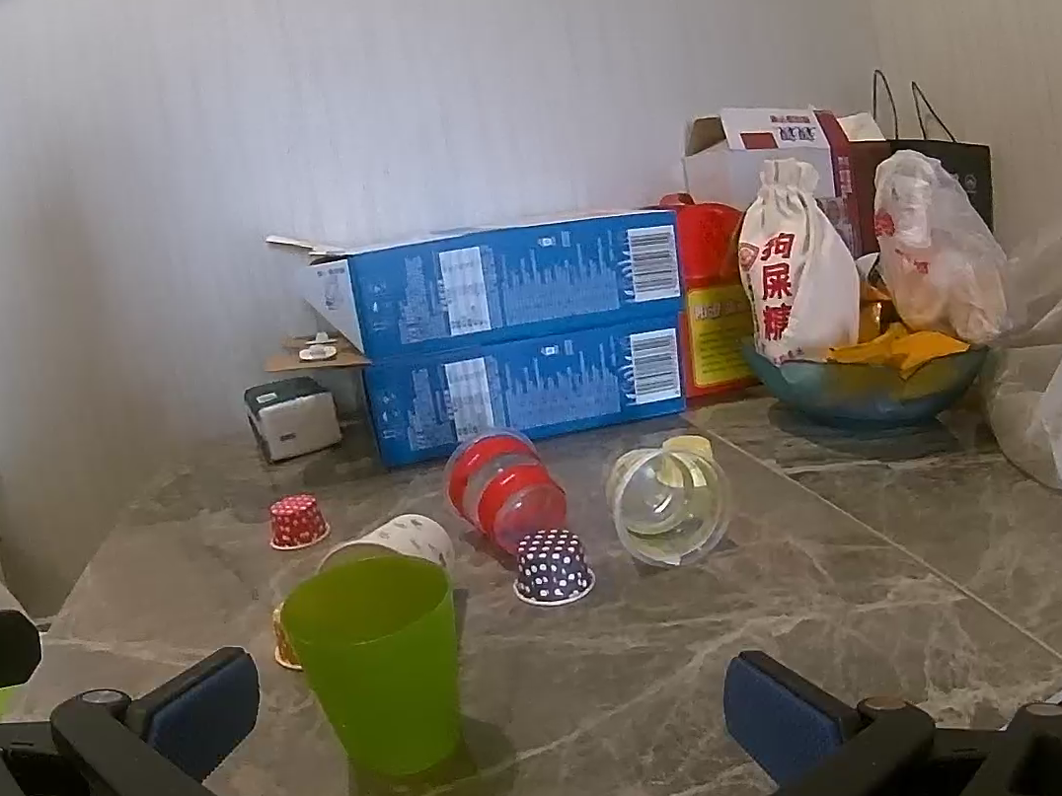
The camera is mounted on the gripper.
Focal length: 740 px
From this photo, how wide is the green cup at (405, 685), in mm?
64mm

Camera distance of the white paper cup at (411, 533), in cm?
Close to 42.3cm.

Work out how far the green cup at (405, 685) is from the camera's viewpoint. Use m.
Looks like 0.291m.

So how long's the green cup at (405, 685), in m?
Probably 0.100m.

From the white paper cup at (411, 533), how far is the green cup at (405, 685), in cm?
About 14.2cm.

